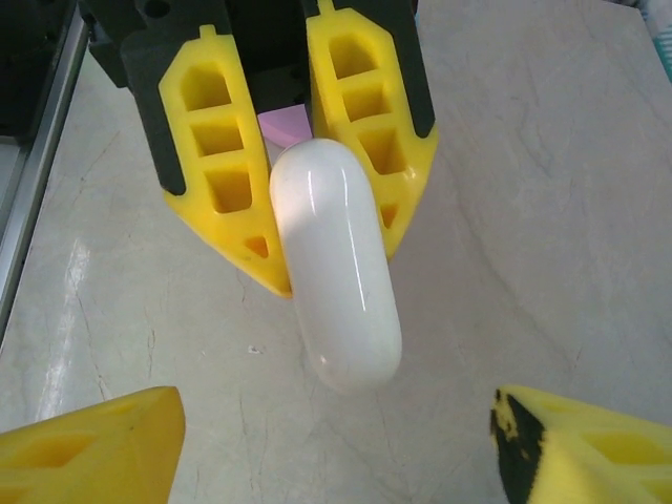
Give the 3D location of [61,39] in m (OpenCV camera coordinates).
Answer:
(-0.238, -0.189, 0.360)

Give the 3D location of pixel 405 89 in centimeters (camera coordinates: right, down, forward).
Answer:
(1.8, -3.9, 9.9)

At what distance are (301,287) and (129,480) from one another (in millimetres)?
48

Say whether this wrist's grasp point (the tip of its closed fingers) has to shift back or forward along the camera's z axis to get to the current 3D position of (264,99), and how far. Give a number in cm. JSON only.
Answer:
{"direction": "forward", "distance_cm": 5.8}

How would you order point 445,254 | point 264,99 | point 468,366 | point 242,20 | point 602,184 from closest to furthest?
point 242,20
point 264,99
point 468,366
point 445,254
point 602,184

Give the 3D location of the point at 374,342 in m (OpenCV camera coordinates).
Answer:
(0.009, 0.019, 0.088)

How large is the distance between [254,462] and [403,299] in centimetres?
16.7

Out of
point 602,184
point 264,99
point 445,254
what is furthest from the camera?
point 602,184

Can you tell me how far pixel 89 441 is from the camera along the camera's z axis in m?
0.069

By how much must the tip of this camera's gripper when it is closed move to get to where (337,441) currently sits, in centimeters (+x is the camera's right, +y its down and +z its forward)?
(0.3, 9.8, 19.9)

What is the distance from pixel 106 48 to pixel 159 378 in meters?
0.225

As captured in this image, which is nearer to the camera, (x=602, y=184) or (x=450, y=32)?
(x=602, y=184)

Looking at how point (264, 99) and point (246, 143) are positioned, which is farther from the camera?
point (264, 99)

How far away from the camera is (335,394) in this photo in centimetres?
30.4

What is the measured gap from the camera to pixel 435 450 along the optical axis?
305 millimetres

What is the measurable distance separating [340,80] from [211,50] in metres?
0.030

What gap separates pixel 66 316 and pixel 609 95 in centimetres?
63.5

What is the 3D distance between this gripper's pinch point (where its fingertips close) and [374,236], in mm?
40

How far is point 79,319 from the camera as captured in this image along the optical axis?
283 mm

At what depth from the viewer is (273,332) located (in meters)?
0.311

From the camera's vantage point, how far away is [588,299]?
1.277ft

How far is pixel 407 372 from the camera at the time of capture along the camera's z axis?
0.323 meters

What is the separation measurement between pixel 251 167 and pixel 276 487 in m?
0.249

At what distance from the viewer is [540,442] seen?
0.073 m

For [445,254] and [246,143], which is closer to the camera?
[246,143]

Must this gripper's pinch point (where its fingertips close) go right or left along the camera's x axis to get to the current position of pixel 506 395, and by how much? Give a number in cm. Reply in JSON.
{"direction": "right", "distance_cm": 3.5}

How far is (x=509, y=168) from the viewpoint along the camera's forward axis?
16.93 inches
